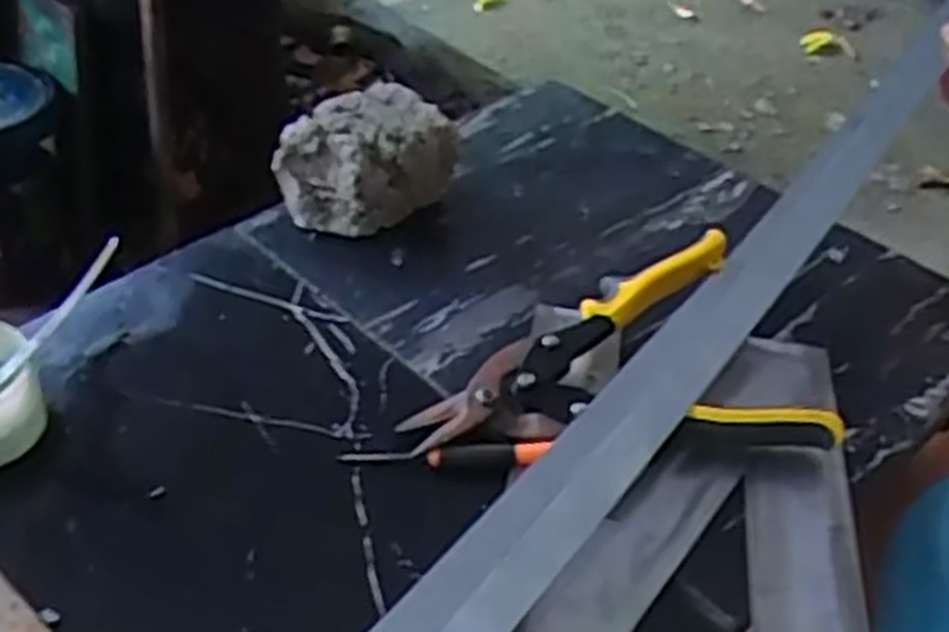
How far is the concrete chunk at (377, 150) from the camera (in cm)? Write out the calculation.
Endpoints: (271, 161), (457, 161)
Actual size ≈ 13.0 cm
Size in pixels = 457 - 271 = 186 px
Focal length ≈ 1010 px
Distance from the camera = focal length · actual size / size in pixels = 1010 · 13.0 / 186 = 70.6 cm
